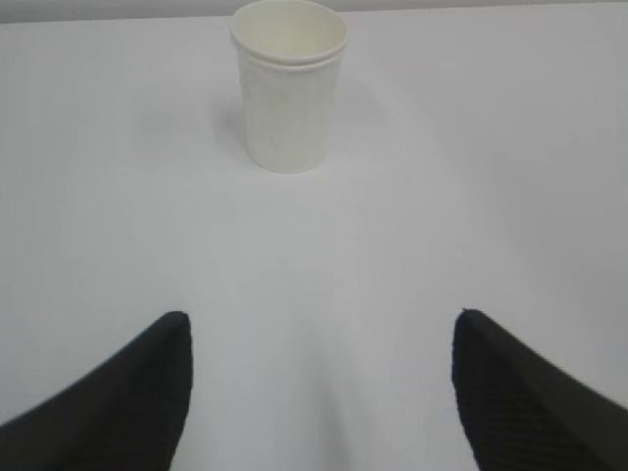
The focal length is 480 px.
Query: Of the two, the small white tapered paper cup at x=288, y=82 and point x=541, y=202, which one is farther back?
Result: point x=541, y=202
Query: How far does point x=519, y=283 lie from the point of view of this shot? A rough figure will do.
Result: roughly 10 inches
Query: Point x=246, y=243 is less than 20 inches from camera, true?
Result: yep
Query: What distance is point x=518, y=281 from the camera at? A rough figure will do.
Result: roughly 10 inches
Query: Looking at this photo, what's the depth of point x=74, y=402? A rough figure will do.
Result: roughly 3 inches
